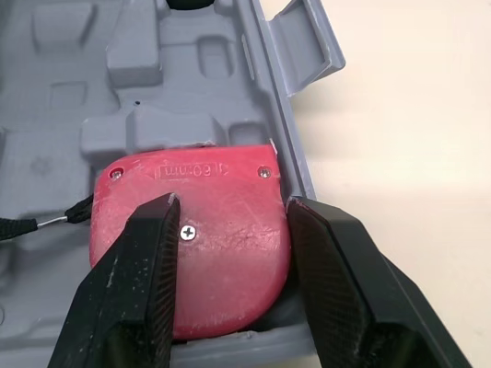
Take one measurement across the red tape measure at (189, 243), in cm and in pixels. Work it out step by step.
Physical span ≈ 5.5 cm
Edge pixels: (185, 148), (193, 338)
Span in pixels = sqrt((193 - 185)^2 + (338 - 148)^2) = 190 px
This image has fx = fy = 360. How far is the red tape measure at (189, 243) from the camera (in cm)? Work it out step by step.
Distance from the camera = focal length * physical span / span in pixels = 360 * 5.5 / 190 = 10.4 cm
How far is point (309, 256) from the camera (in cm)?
8.5
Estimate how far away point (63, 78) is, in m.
0.144
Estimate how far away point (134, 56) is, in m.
0.139
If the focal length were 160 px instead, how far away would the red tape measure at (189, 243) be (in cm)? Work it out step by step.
Distance from the camera = focal length * physical span / span in pixels = 160 * 5.5 / 190 = 4.6 cm
